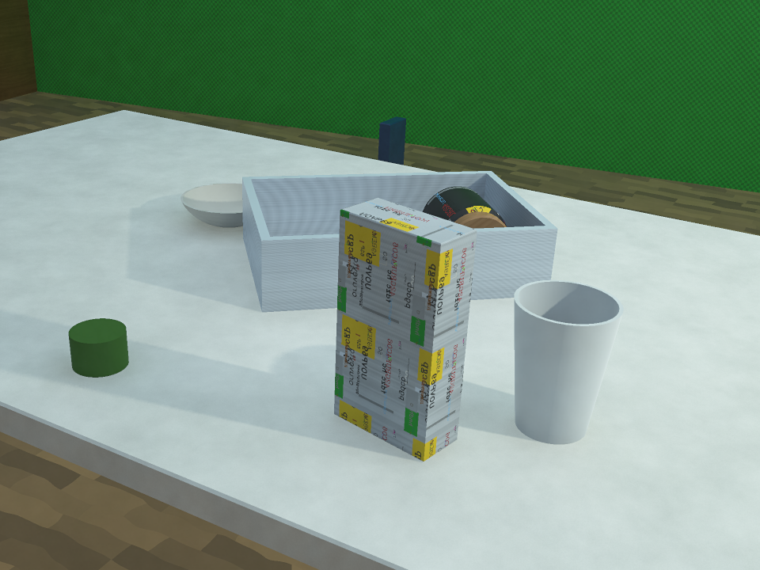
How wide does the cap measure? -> 4.5 centimetres.
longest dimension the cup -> 12.5 centimetres.
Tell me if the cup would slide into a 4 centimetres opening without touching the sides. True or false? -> False.
